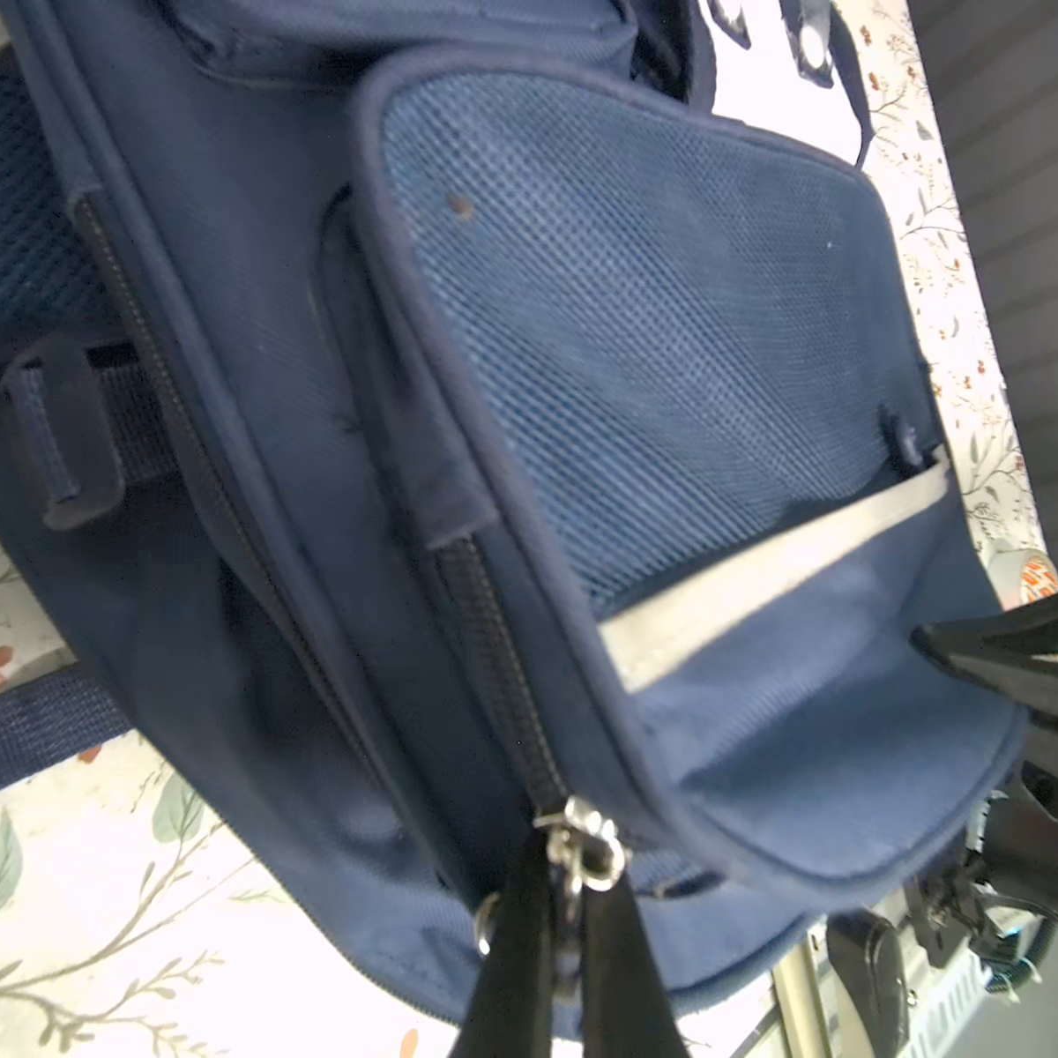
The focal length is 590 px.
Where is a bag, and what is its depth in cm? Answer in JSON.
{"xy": [475, 512], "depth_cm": 7.8}
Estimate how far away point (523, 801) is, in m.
0.088
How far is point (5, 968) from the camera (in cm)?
16.5
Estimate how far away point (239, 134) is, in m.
0.099
